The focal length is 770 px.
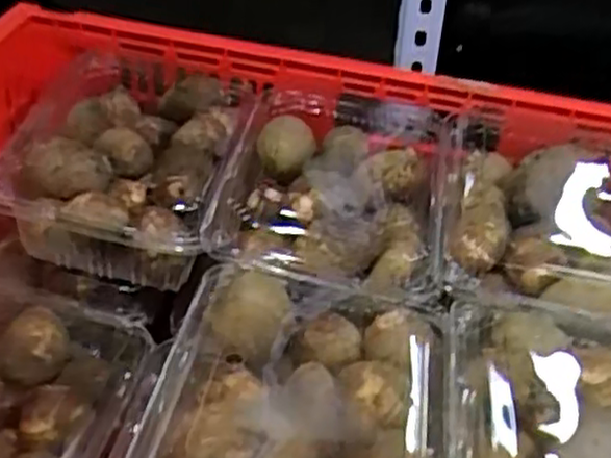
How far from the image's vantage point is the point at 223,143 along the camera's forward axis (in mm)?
468

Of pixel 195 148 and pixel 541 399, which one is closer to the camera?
pixel 541 399

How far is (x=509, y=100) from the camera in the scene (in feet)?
1.62

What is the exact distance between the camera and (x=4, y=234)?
1.565 ft

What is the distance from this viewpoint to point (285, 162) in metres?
0.47

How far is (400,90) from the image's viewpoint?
0.51 meters

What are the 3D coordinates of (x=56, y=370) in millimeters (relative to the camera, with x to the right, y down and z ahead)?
(-135, 77, 419)

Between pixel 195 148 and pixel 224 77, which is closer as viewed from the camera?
pixel 195 148

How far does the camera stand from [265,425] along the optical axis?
0.990ft

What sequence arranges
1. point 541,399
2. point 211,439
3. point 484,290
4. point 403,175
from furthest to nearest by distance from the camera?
point 403,175, point 484,290, point 541,399, point 211,439

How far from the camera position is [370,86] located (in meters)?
0.50

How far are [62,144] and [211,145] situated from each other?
0.286 feet

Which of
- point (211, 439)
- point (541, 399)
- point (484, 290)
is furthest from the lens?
point (484, 290)

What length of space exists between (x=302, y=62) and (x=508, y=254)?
18.7 centimetres

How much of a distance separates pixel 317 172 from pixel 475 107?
0.12 m

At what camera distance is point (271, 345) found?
0.36 meters

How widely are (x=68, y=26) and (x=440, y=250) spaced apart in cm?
31.5

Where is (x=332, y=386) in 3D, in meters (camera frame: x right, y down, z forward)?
(0.012, 0.068, 0.332)

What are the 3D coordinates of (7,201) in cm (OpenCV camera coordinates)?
(-15.8, -1.5, 41.0)

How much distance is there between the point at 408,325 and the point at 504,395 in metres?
0.05

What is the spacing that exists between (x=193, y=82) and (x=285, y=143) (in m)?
0.09

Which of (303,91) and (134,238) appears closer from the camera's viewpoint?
(134,238)

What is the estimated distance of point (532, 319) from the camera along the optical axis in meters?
0.38
